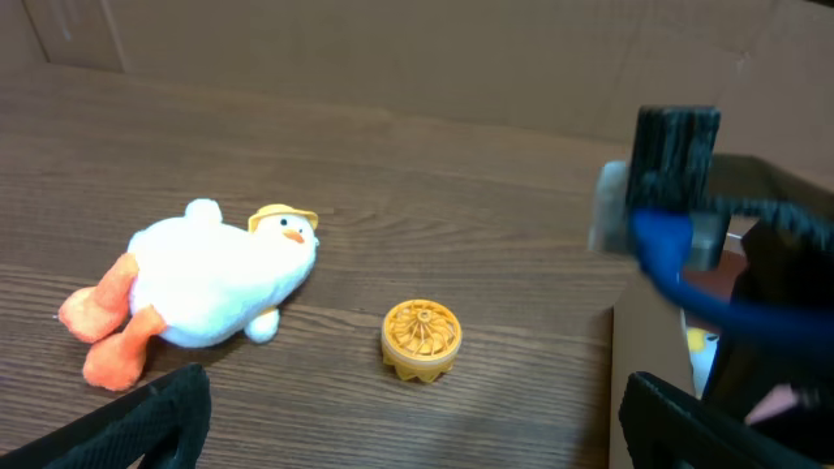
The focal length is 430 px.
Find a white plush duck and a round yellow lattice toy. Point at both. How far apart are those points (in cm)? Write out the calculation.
White plush duck: at (203, 278), depth ≈ 23.6 cm
Round yellow lattice toy: at (421, 326), depth ≈ 27.4 cm
Gap across the image ≈ 12.7 cm
Depth gap = 27.4 − 23.6 = 3.8 cm
Distance = √(gap across the image² + depth gap²) = √(12.7² + 3.8²) = 13.3 cm
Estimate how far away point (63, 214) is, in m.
0.349
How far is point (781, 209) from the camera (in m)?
0.126
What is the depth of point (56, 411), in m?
0.227
